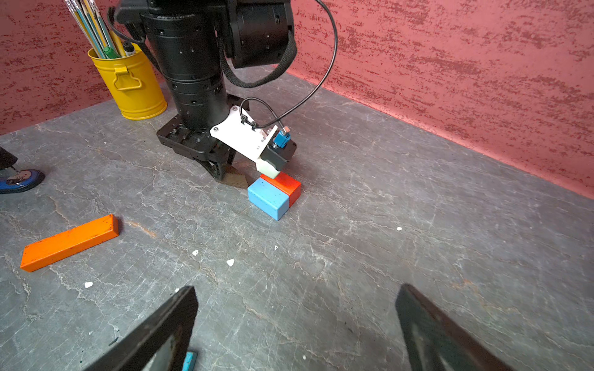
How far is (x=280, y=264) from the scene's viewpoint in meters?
0.265

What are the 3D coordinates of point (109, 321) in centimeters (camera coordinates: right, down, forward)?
(-19.3, 13.7, 21.8)

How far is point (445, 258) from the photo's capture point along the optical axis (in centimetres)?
28.1

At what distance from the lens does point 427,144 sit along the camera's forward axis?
44.2cm

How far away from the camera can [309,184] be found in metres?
0.354

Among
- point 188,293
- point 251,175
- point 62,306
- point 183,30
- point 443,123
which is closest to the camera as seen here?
point 188,293

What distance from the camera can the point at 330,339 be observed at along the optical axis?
0.218 m

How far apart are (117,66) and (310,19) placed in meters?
0.449

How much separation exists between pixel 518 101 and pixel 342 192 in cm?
36.2

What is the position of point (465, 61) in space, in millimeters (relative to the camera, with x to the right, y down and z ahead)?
(327, -212, 394)

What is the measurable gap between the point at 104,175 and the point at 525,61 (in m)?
0.725

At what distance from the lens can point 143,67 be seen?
0.405m

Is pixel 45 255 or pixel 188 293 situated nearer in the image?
pixel 188 293

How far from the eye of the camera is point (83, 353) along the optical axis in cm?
20.1

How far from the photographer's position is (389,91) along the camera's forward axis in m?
0.512

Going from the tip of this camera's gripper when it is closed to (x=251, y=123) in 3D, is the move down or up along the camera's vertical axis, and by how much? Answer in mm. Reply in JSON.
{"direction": "up", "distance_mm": 111}

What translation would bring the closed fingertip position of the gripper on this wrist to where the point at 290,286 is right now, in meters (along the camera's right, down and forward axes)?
(-0.005, 0.066, 0.154)

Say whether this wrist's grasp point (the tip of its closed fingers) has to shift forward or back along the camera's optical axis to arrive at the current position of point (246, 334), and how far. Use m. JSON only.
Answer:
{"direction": "forward", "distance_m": 0.122}

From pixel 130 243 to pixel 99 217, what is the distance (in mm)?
72

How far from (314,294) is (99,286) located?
24.9cm

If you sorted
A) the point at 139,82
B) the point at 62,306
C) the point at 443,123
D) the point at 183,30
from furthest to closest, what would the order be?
the point at 443,123 → the point at 139,82 → the point at 62,306 → the point at 183,30

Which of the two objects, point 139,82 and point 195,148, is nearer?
point 195,148

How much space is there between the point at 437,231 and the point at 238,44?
1.128 ft

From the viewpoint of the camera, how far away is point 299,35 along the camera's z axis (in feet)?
1.935

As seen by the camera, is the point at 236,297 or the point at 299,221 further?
the point at 299,221

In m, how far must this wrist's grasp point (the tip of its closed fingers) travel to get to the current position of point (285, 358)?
0.158

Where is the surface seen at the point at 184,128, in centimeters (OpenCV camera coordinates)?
(-12.8, -5.8, 24.4)
